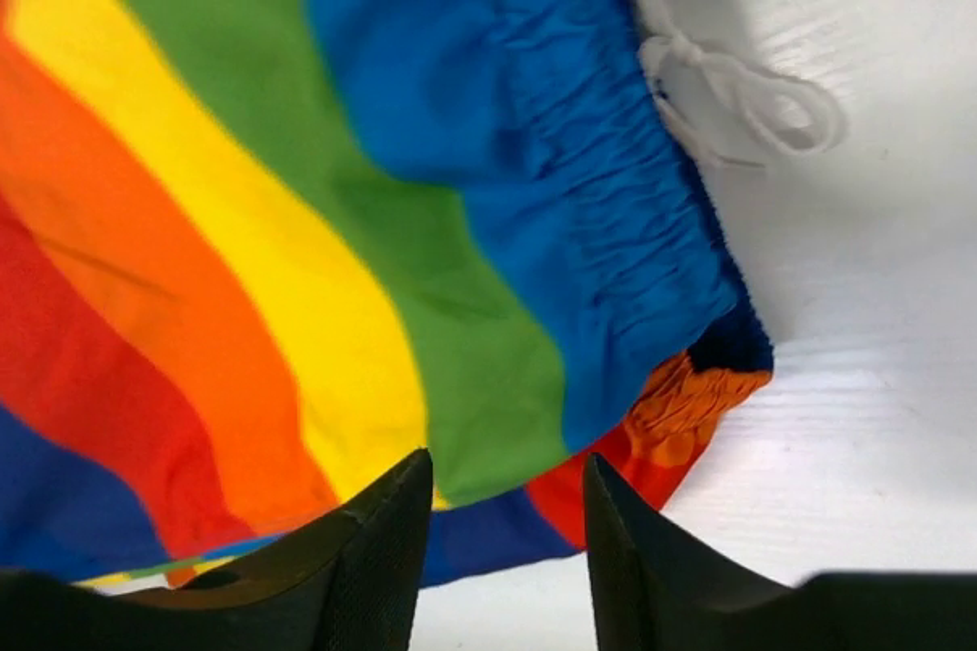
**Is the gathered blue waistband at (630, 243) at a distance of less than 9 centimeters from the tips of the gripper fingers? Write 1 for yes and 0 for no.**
1

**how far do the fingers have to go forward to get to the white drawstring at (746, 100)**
8.2 centimeters

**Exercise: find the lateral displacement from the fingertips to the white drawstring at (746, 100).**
right: 6.2 centimeters

